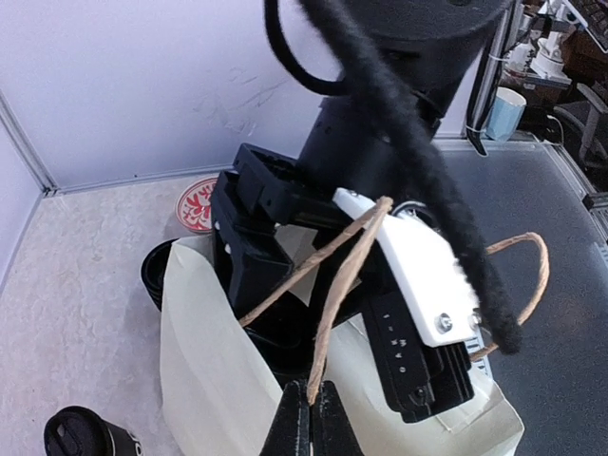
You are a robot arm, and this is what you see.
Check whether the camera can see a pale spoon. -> Nope
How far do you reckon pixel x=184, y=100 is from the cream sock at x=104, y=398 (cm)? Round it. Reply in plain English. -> I can't find the cream sock in this picture.
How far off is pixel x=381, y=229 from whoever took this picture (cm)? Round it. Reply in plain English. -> The z-distance from the camera to pixel x=381, y=229 is 12 centimeters.
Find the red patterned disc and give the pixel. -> x=198, y=201
